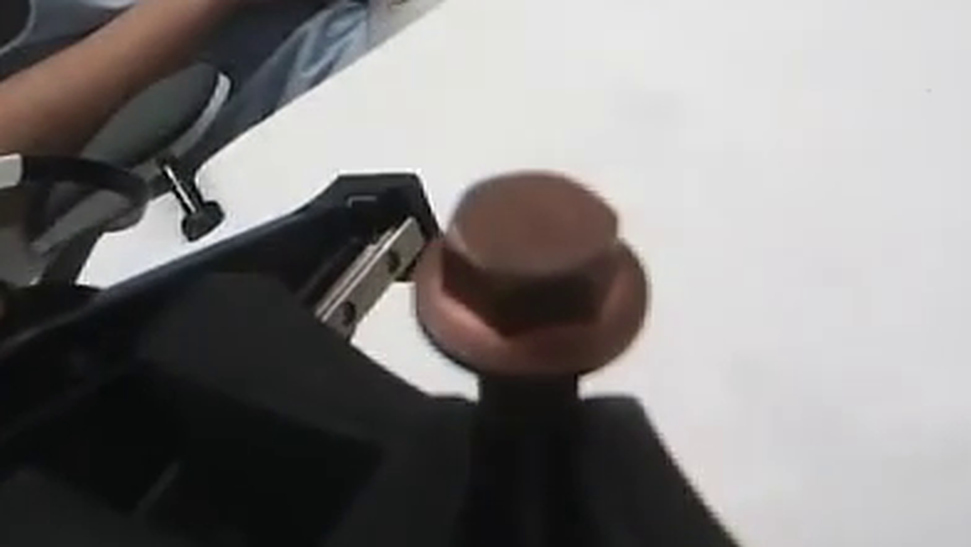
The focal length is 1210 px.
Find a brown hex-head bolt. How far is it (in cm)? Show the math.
Pixel: (533, 288)
Edges: (417, 275), (645, 275)
Size in the image = 645 − 417 = 228 px
Real size ≈ 2.0 cm
Depth = focal length × real size / size in the image = 1210 × 2.0 / 228 = 10.6 cm
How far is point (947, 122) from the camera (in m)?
0.446
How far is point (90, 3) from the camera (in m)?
1.005
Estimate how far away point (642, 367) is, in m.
0.419
